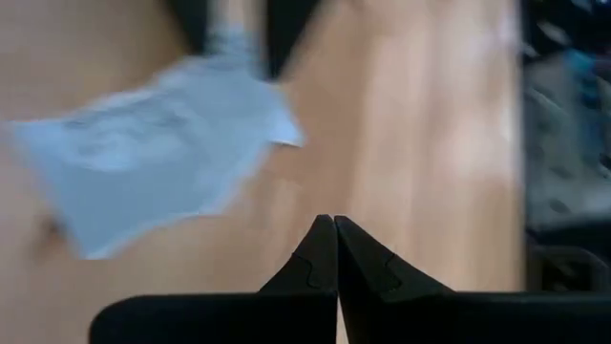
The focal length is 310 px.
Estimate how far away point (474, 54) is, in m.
0.27
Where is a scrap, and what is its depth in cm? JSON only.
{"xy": [143, 157], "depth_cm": 11.9}
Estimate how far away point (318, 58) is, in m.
0.17
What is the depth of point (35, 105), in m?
0.10
